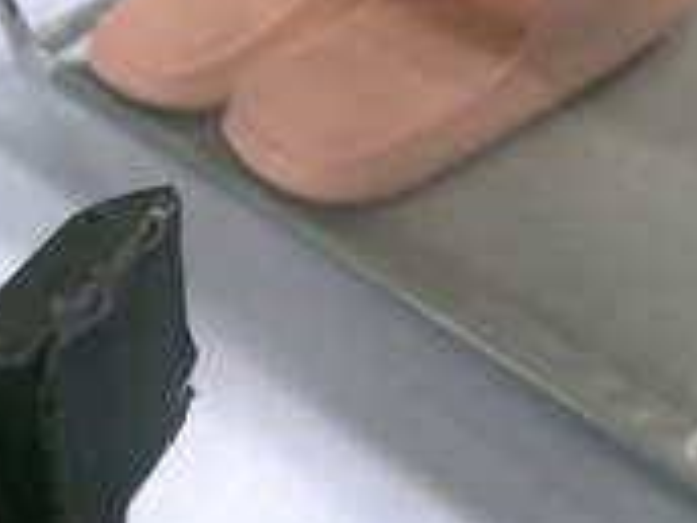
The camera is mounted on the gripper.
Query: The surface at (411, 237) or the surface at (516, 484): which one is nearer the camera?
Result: the surface at (516, 484)
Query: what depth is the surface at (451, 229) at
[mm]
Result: roughly 335 mm
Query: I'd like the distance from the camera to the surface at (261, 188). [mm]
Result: roughly 353 mm
